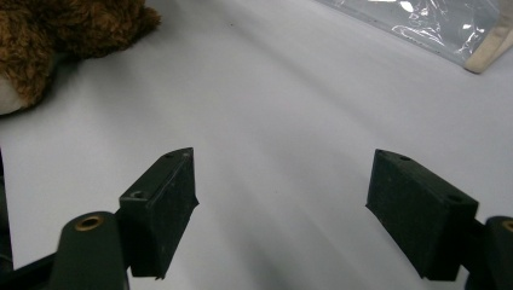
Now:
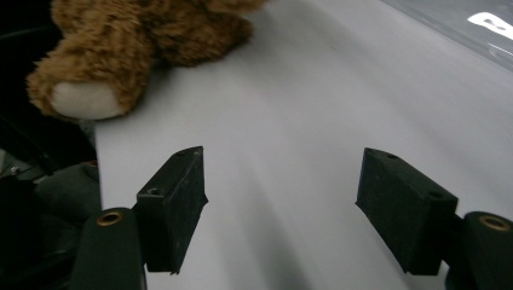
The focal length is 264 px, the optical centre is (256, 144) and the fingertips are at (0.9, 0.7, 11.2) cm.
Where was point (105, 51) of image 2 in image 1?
out of view
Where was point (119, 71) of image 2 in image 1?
[11, 61]
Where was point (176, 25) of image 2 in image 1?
[72, 14]
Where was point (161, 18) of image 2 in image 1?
[54, 8]
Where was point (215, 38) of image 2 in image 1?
[117, 25]
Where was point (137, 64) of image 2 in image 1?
[33, 54]
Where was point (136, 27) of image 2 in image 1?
[25, 16]
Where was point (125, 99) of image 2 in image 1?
[25, 90]
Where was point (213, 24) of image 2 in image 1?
[112, 11]
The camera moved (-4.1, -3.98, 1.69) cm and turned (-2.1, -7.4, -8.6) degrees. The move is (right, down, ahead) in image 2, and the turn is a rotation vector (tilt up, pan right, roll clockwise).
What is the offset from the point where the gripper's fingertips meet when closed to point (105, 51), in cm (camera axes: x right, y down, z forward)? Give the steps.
Same point in image 1: out of view, so can't triangulate
Depth by eye: about 19.2 cm
Right of the camera = (x - centre x) * depth / focal length = (105 - 256) * 19.2 / 264 = -11.0 cm
Down from the camera = (y - centre y) * depth / focal length = (51 - 144) * 19.2 / 264 = -6.8 cm
From the fingertips = (right, down, depth) - fingertips = (-11.0, -6.8, 19.2) - (0.9, 0.7, 11.2) = (-11.9, -7.5, 8.0) cm
Between the fingers? no
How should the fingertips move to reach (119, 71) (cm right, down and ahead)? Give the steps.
Same point in image 1: (11, 61)
Lens distortion: small
Corrected for the turn = (11, 61) rotated by (2.1, 7.4, 8.6) degrees = (79, 29)
Disparity in y = 29 - 71 = -42 px
Pixels from centre = 29 - 144 = -115 px
Depth = (focal length * move down - pixels from centre * move ahead) / disparity = (264 * (-3.98) - (-115) * 1.69) / (-42) = (-1050.72 - (-194.35)) / (-42) = -856.37 / (-42) = 20.4 cm
Right of the camera = (x - centre x) * depth / focal length = (119 - 256) * 20.4 / 264 = -10.6 cm
Down from the camera = (y - centre y) * depth / focal length = (71 - 144) * 20.4 / 264 = -5.6 cm
From the fingertips = (right, down, depth) - fingertips = (-10.6, -5.6, 20.4) - (0.9, 0.7, 11.2) = (-11.5, -6.3, 9.2) cm
Between the fingers? no
